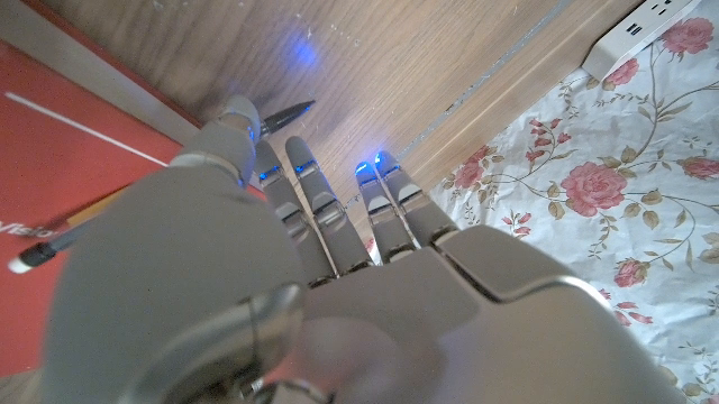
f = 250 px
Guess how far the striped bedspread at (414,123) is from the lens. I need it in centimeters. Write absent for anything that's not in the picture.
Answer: absent
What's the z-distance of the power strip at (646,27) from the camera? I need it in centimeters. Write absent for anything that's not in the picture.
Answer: The camera sees the power strip at (646,27) at a depth of 38.3 centimeters.
